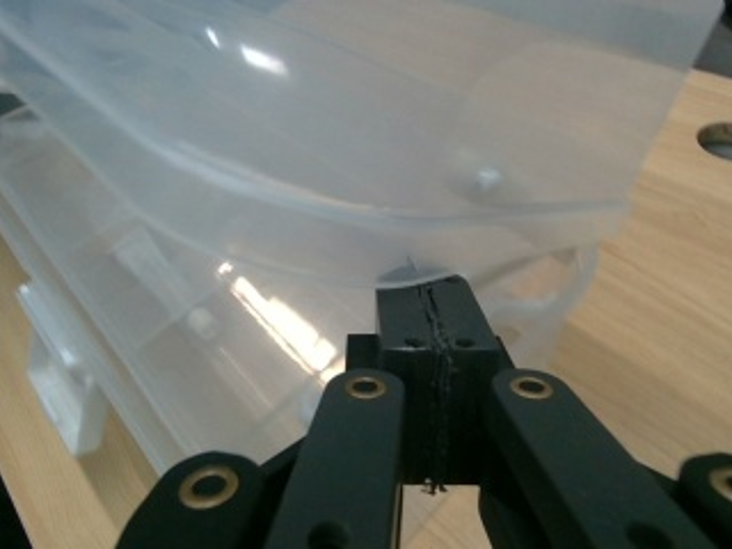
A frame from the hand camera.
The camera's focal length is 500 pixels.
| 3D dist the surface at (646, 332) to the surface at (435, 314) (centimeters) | 24.2 |
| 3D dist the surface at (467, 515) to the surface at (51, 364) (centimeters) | 22.5 |
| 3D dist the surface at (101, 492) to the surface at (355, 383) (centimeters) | 25.9 |
